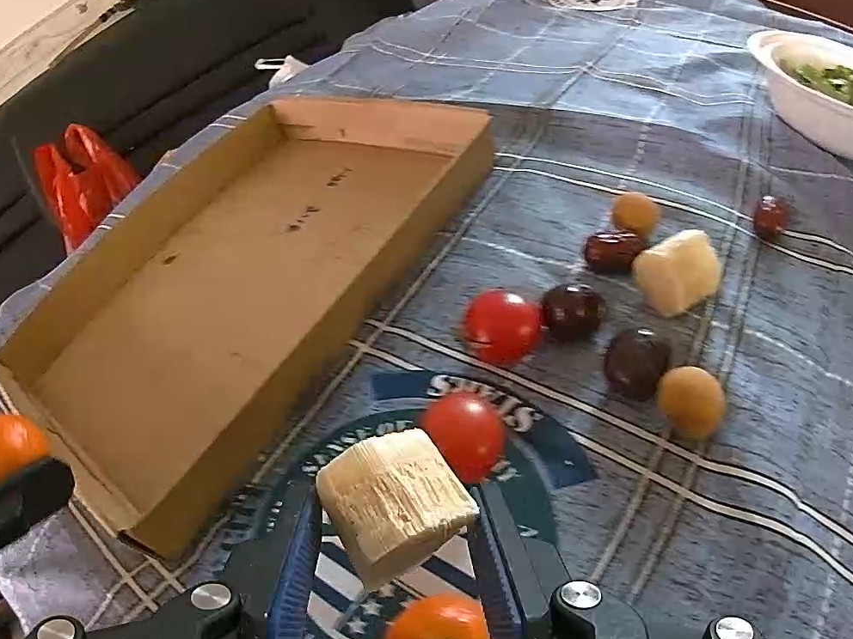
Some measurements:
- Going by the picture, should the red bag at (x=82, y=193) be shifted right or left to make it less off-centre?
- Right.
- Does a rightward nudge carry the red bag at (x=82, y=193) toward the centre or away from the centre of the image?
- Toward the centre.
